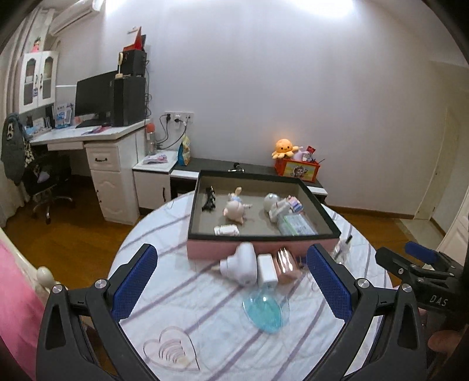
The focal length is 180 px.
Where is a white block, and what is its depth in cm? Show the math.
Location: (266, 268)
Opposite edges: (257, 270), (276, 269)
Span in pixels = sqrt((276 - 257)^2 + (270 - 269)^2) = 19 px
Physical span ≈ 2.7 cm
Depth = focal length * physical span / span in pixels = 180 * 2.7 / 19 = 25.6 cm
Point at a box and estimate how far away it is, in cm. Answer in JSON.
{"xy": [260, 249], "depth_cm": 27.9}
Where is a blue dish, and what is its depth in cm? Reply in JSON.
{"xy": [265, 311], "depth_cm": 21.4}
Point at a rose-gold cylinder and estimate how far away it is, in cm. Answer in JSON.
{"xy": [285, 263], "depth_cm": 25.7}
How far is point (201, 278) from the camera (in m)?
0.255
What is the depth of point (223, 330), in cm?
18.5
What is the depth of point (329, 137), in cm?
139.7
